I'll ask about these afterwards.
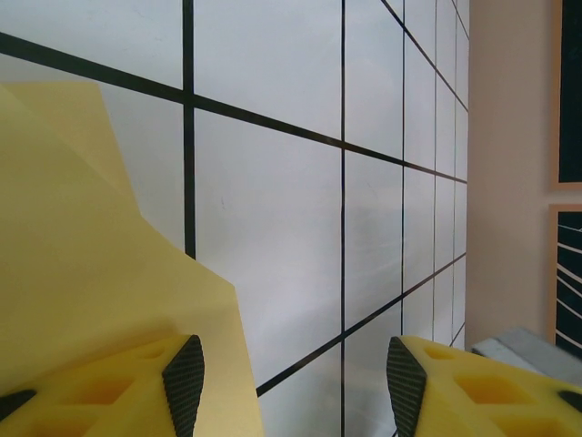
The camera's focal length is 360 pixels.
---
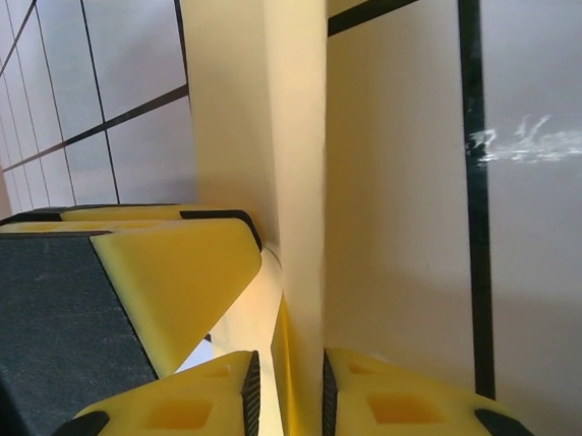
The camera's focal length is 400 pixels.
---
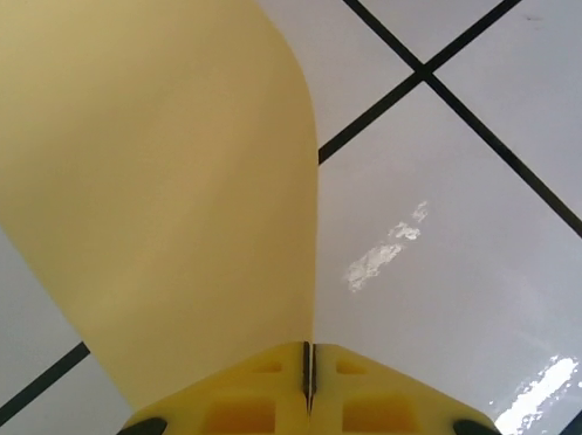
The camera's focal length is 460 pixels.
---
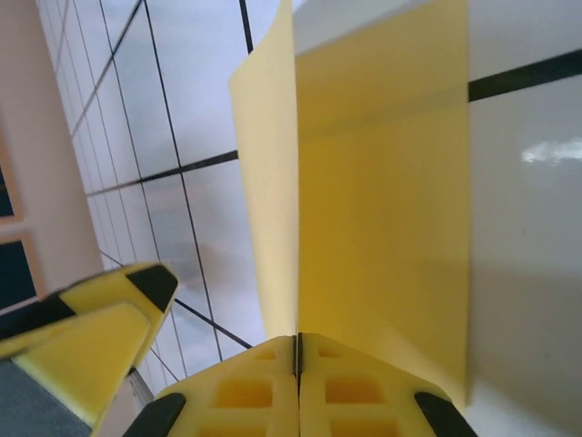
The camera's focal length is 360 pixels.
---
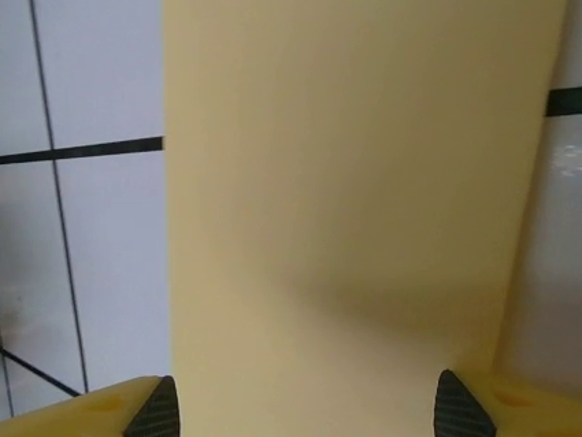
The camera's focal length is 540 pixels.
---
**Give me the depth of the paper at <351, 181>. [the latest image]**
10.6 centimeters.

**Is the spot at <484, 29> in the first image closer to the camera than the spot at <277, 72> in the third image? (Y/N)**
N.

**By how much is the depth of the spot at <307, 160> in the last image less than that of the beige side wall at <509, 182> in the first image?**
41.3 centimeters.

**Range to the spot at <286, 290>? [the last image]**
12.5 centimeters.

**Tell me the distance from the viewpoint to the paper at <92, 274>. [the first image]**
8.0 centimeters.

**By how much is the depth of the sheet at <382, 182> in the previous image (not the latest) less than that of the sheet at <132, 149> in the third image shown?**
4.3 centimeters.

